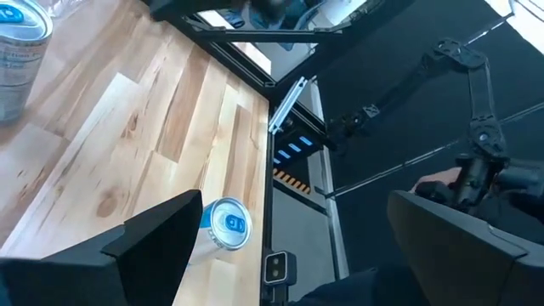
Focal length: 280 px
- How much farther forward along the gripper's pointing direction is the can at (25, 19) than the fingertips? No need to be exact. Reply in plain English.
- Ignoring sideways offset, the can at (25, 19) is ahead of the fingertips along the gripper's axis by 14 cm.
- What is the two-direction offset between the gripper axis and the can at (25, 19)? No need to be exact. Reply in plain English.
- The alignment correction needed for the can at (25, 19) in the gripper frame is 21 cm left and 8 cm up.
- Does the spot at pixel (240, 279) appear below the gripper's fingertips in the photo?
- Yes.
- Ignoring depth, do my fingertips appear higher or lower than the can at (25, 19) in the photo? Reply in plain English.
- In the photo, the fingertips appear lower than the can at (25, 19).
